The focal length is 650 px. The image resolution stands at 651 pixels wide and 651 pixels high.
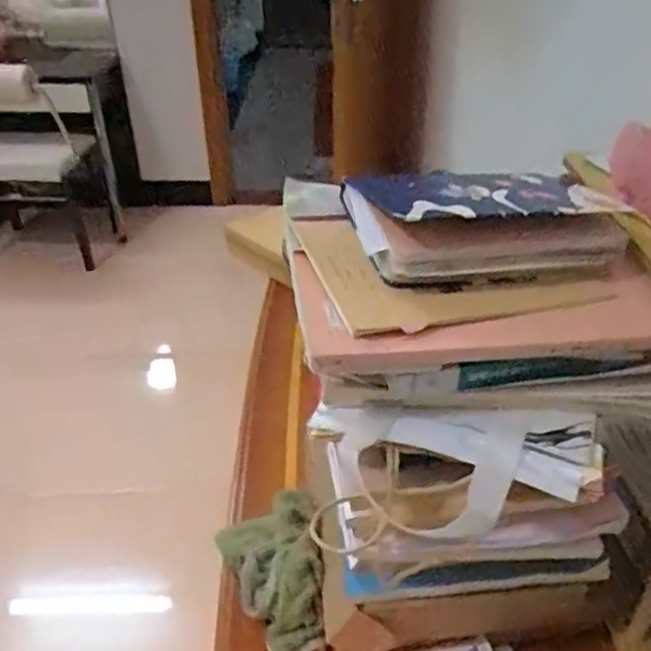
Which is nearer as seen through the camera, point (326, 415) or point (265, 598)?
point (326, 415)

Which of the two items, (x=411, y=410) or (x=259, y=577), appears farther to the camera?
(x=259, y=577)

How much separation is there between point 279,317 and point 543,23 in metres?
0.690

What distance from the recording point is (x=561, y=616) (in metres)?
0.517

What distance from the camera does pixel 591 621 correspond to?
0.523m

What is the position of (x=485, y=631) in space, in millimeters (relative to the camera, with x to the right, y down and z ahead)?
(131, 250, 521)

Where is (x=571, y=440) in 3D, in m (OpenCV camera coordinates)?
(0.169, 0.079, 0.434)

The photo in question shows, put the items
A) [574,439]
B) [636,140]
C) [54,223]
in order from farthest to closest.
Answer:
1. [636,140]
2. [54,223]
3. [574,439]

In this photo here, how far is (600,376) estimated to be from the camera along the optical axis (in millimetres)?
456

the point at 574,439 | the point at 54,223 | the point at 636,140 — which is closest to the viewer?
the point at 574,439

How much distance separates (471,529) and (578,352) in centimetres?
15.3

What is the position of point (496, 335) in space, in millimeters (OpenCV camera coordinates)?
(117, 7, 437)

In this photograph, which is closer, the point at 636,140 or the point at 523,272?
the point at 523,272

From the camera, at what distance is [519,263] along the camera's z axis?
18.53 inches

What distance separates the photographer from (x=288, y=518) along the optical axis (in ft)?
1.930

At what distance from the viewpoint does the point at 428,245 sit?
1.478 ft

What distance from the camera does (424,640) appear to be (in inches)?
20.43

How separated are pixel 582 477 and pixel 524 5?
0.919 metres

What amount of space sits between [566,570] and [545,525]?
0.068 meters

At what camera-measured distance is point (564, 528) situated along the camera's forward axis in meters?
0.459

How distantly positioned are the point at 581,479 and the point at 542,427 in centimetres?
4.8

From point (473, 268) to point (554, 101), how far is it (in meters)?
0.877

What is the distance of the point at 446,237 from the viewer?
45.1 cm
